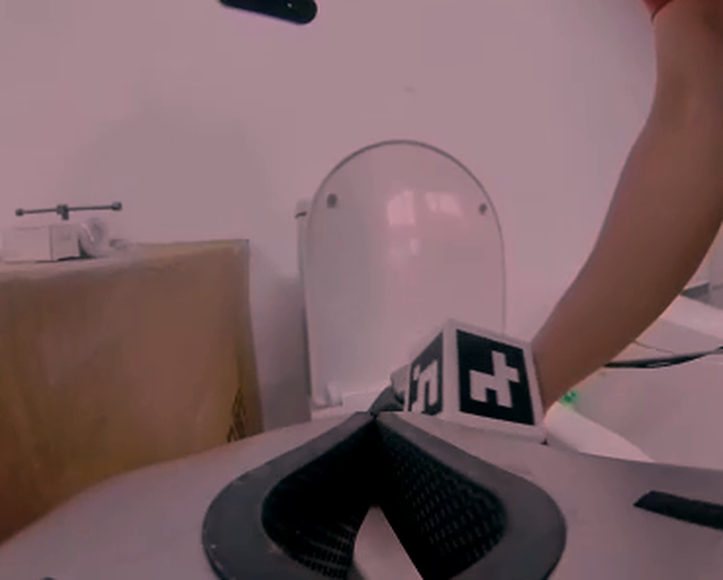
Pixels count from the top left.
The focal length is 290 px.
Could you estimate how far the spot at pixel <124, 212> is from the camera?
Roughly 0.500 m from the viewpoint.
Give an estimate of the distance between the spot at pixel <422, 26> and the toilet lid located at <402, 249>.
Best guess: 0.682 m.
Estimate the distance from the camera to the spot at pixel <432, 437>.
Roughly 0.088 m from the viewpoint.
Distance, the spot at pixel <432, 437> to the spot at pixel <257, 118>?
0.671 m
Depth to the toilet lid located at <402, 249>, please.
Around 0.472 m.
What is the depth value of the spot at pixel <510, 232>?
0.801 m, roughly.
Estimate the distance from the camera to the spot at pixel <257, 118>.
I'd estimate 0.556 m.
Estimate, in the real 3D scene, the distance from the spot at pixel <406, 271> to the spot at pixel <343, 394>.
Looks like 0.218 m.
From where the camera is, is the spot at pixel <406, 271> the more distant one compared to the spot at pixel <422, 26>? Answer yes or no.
No
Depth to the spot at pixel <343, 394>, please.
About 0.438 m from the camera.
